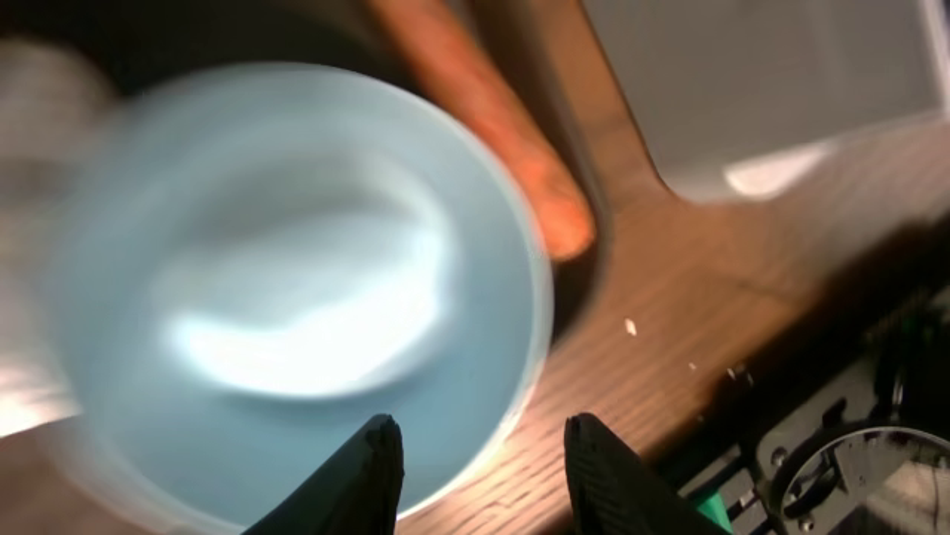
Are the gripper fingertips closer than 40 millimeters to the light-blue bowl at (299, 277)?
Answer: no
